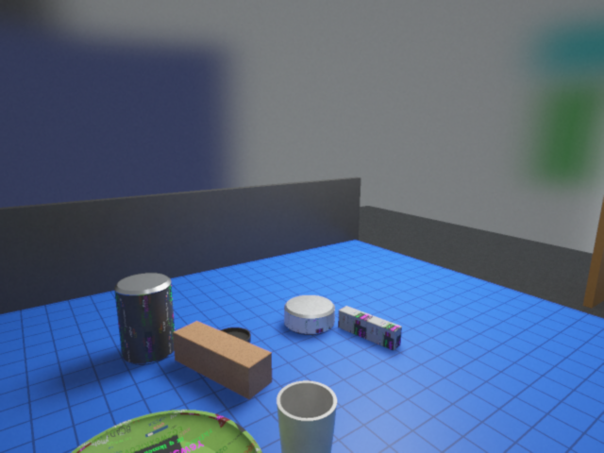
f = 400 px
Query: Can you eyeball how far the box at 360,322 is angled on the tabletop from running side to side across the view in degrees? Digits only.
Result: 43
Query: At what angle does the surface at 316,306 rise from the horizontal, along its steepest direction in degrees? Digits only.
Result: 0
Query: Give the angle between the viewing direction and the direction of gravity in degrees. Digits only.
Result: 76
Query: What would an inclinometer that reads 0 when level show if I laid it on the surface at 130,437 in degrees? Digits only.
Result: 24
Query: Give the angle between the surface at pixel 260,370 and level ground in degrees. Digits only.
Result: 90
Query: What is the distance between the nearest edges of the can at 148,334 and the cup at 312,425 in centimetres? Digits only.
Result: 24.0
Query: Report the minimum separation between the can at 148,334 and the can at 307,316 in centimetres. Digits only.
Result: 17.2
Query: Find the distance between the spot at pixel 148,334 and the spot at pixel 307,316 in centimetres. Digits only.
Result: 23.2
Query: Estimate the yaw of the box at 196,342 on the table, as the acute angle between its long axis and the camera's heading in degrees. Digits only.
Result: 54
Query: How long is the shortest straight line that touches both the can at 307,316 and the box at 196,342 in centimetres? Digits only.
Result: 11.8
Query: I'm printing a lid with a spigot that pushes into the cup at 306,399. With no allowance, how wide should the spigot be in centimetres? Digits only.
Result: 5.0
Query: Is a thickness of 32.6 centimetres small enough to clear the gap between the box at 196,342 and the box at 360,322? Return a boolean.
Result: False
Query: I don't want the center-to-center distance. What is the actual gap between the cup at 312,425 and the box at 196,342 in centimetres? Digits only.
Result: 9.3
